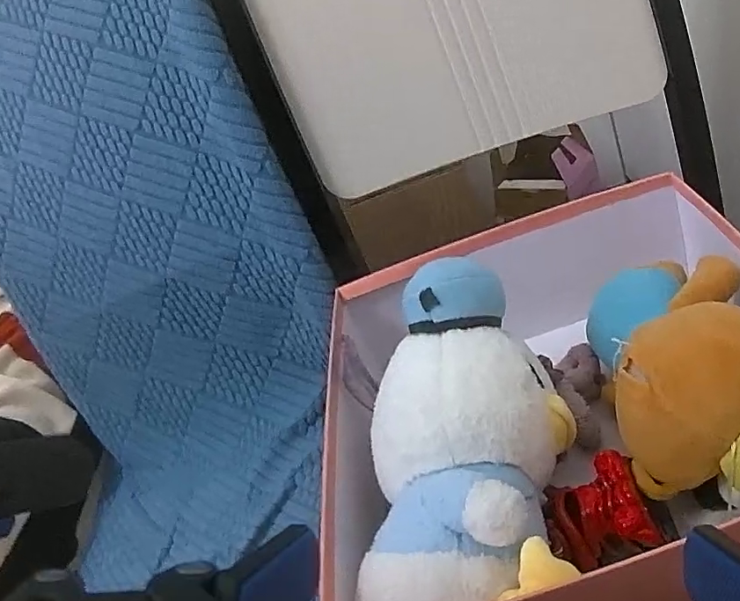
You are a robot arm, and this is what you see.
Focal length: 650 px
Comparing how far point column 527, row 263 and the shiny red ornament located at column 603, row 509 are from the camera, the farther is point column 527, row 263.
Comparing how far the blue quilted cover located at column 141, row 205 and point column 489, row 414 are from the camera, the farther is the blue quilted cover located at column 141, row 205.
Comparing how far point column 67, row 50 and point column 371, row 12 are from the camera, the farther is point column 67, row 50.
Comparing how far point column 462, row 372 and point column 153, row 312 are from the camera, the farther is point column 153, row 312.
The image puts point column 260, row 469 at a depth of 579 mm.
